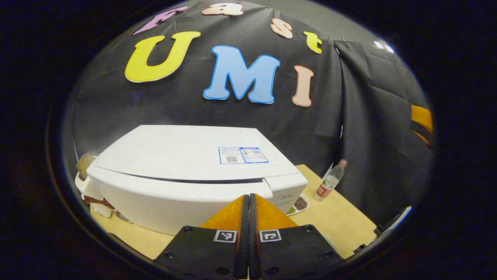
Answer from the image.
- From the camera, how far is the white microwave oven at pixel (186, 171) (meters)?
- The depth is 0.165 meters.
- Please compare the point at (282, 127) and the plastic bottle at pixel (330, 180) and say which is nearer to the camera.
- The closer one is the plastic bottle at pixel (330, 180).
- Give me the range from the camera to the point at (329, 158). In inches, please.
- That's 32.9 inches.
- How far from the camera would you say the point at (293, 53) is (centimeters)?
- Approximately 51.7 centimeters.
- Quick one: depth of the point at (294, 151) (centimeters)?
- It's 75.5 centimeters away.
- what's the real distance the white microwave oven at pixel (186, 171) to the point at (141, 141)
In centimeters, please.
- 17.9 centimeters or so.
